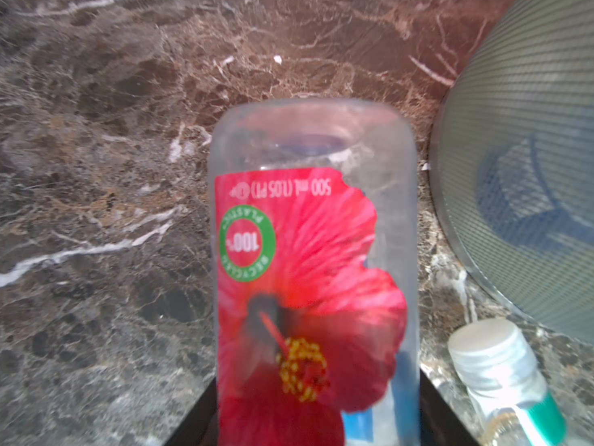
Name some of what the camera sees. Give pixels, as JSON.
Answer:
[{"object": "clear plastic bottle", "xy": [312, 270]}]

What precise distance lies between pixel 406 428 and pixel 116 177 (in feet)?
0.685

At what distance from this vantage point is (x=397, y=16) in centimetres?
21.0

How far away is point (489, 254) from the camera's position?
0.152 meters

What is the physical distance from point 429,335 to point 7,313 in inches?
10.40

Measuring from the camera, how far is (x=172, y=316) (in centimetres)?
18.2

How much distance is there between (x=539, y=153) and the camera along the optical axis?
10.1 centimetres

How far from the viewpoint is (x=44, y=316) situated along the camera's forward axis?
0.182 meters

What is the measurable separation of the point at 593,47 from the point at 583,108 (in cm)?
1.8

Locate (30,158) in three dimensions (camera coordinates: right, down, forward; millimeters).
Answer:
(-176, -41, 195)

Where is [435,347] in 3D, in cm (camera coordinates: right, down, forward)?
(9.3, 7.7, 17.9)

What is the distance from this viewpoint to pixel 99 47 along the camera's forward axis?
0.673 feet

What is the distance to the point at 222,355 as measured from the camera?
0.065 m

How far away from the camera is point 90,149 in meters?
0.196

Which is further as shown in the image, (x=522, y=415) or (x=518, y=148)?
(x=522, y=415)

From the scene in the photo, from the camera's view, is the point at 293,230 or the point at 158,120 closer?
the point at 293,230

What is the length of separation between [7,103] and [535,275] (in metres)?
0.343

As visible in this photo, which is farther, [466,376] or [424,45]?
[424,45]
